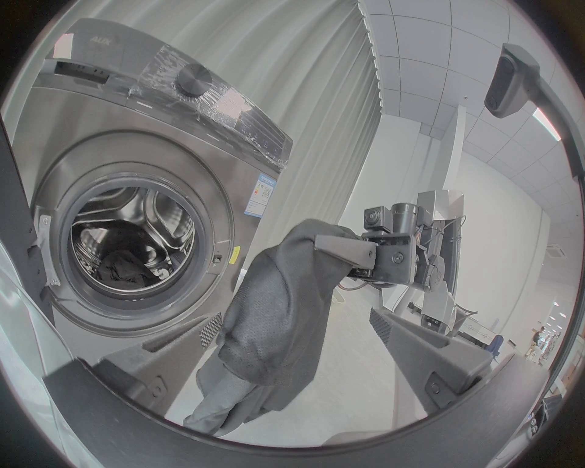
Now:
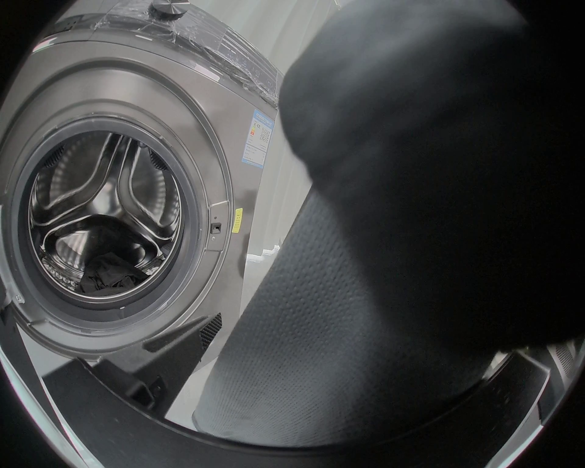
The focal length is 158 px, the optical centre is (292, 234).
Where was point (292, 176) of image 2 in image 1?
[298, 205]
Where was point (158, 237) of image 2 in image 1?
[169, 245]
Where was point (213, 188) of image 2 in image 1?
[219, 230]
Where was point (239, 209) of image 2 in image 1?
[237, 247]
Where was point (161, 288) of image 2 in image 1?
[167, 293]
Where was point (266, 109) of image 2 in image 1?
[270, 172]
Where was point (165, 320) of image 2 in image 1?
[166, 316]
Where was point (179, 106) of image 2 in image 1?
[200, 174]
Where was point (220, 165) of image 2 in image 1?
[227, 216]
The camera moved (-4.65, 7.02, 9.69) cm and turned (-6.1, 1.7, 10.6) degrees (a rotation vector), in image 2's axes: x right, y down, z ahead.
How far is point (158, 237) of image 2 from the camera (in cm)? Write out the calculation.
Match in image 1: (169, 245)
Lens distortion: too large to triangulate
Estimated depth ≈ 43.5 cm
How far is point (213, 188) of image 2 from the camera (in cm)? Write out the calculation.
Match in image 1: (219, 230)
Lens distortion: too large to triangulate
Estimated depth ≈ 26.2 cm
